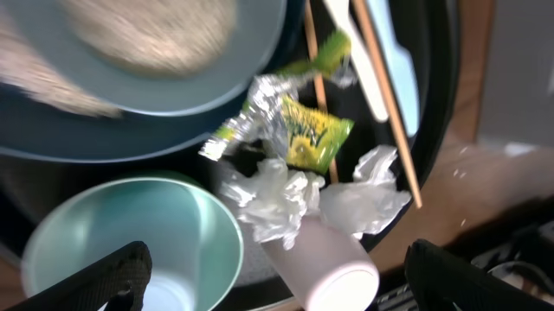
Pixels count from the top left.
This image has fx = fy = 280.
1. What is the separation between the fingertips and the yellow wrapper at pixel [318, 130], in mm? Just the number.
139
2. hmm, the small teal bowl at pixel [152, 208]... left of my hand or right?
left
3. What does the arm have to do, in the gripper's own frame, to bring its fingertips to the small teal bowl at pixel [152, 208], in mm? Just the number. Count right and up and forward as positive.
-77, -33, 70
